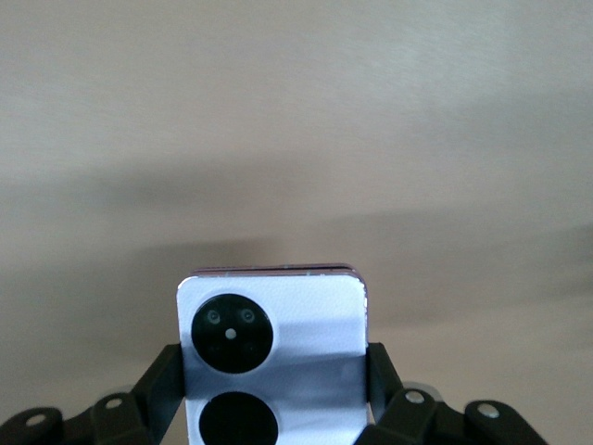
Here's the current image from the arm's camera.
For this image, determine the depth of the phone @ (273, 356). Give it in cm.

approximately 13.5 cm

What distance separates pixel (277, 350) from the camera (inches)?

approximately 5.3 in

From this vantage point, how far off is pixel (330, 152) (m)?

approximately 0.237 m

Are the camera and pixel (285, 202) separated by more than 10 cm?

yep

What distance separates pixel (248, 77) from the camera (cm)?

approximately 22.4 cm

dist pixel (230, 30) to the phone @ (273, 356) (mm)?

approximately 189 mm

